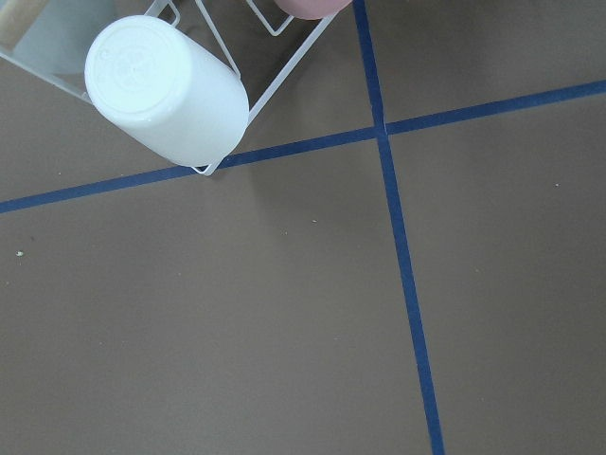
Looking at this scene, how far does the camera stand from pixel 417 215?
1.173ft

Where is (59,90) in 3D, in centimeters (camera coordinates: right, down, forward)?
(-22.4, -12.8, 40.2)

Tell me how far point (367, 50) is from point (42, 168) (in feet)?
1.014

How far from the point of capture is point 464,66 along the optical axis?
0.353 meters

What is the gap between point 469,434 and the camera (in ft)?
1.151

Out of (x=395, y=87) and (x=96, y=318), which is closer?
(x=395, y=87)

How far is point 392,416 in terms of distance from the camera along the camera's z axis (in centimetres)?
35.9

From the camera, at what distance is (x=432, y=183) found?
1.168ft

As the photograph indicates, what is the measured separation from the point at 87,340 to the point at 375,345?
255mm

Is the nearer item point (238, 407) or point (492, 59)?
point (492, 59)

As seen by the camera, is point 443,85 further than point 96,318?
No

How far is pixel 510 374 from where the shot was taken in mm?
347

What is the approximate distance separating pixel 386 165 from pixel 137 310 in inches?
9.82

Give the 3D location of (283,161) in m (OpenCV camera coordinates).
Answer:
(-0.017, -0.058, 0.373)

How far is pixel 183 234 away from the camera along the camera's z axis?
15.12 inches

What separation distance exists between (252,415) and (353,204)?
0.198 m

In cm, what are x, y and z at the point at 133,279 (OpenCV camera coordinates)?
(-15.1, 4.3, 39.0)

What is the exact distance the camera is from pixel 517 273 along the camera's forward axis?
1.138 ft

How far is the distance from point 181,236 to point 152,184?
2.08 inches

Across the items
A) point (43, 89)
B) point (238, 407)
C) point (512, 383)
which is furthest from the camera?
point (43, 89)

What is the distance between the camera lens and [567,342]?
0.342 metres

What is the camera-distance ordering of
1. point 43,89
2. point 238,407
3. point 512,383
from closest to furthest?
point 512,383, point 238,407, point 43,89

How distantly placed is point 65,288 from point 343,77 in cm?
30.8
